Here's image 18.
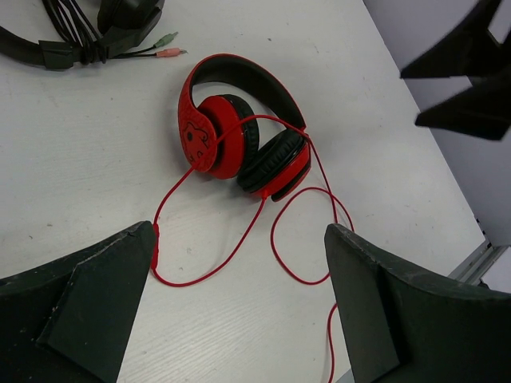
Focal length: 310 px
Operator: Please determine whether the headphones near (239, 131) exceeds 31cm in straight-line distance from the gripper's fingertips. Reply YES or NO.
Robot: NO.
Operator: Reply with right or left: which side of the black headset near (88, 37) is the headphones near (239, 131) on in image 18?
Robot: Right.
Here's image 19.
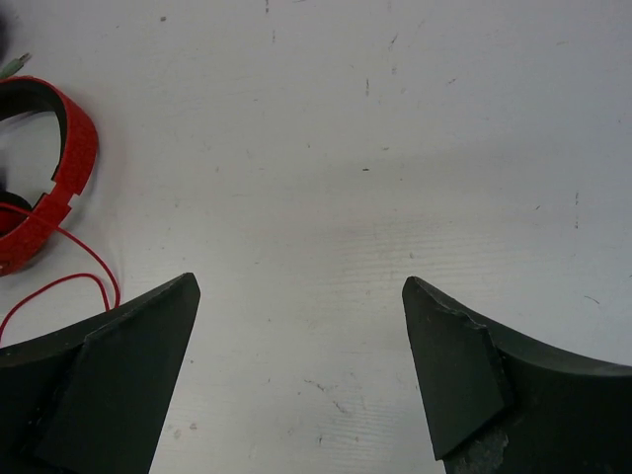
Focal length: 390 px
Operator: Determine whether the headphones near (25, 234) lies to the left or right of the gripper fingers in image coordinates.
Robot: Left.
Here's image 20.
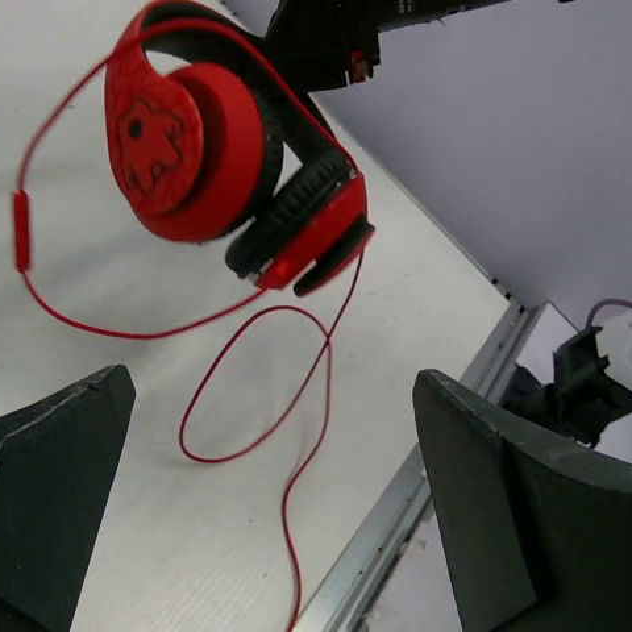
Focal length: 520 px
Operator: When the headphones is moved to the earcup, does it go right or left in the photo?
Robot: Right.
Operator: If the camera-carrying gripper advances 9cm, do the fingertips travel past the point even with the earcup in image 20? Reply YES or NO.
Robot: NO.
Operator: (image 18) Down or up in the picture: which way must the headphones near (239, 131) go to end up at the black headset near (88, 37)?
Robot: Up.
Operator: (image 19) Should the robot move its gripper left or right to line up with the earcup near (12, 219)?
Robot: Left.
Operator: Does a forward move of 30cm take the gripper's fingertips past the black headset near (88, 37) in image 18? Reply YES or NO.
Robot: YES.
